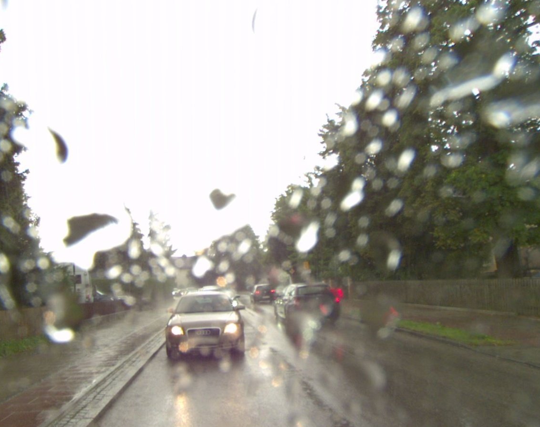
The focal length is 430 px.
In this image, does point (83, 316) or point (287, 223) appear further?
point (287, 223)

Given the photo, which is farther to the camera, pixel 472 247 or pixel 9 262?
pixel 472 247

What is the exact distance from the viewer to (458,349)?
9.52 meters

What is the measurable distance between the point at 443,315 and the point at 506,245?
3008mm

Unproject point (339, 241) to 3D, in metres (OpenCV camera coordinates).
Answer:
(4.04, 1.83, 27.19)

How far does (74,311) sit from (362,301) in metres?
16.1

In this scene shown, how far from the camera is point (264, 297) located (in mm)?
30659

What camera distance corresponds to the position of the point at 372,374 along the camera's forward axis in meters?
7.59

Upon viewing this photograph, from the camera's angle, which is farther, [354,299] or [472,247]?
[354,299]

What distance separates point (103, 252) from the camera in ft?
121

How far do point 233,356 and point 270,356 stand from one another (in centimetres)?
105

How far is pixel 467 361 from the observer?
8.39m

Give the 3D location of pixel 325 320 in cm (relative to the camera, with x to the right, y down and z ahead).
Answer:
(170, 341, 1377)

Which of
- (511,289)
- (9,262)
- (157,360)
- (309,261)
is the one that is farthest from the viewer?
(309,261)

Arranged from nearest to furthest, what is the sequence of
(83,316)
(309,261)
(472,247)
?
(83,316) < (472,247) < (309,261)

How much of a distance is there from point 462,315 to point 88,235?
103 ft

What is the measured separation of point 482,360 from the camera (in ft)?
28.1

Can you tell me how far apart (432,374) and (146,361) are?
5549 millimetres

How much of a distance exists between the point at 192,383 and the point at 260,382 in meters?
1.27

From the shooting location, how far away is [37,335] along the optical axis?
11.2 m

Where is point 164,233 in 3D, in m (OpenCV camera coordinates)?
(-12.33, 2.29, 49.10)

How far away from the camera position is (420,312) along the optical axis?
17420 mm

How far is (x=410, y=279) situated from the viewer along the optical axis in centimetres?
2102
